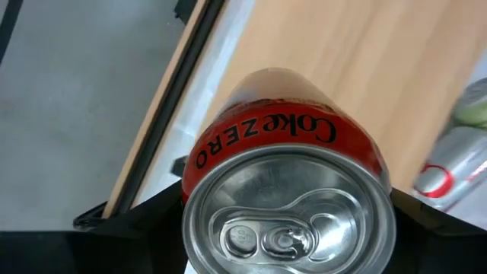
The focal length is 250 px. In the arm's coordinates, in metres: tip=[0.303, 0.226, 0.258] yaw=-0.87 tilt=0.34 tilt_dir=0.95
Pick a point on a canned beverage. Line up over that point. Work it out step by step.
Canned beverage: at (290, 213)
Where the gripper would land: (268, 182)
Offset right in the picture ≈ 0.006 m
Offset up in the picture ≈ -0.001 m
Picture right, in the arm's axes = (cos(yaw), sin(yaw)) = (cos(-0.87), sin(-0.87)) = (0.645, -0.764)
Picture up, in the arm's axes = (-sin(yaw), cos(yaw)) = (0.764, 0.645)
Move = offset right * picture right + offset up * picture up = 0.006 * (0.645, -0.764) + (-0.001) * (0.764, 0.645) = (0.003, -0.005) m
Target = tip + move = (0.303, 0.226) + (0.003, -0.005) = (0.306, 0.221) m
Distance to move = sqrt(0.003^2 + (-0.005)^2) = 0.006 m
Lined up before moving (within 0.02 m)? 0.006 < 0.02, so yes
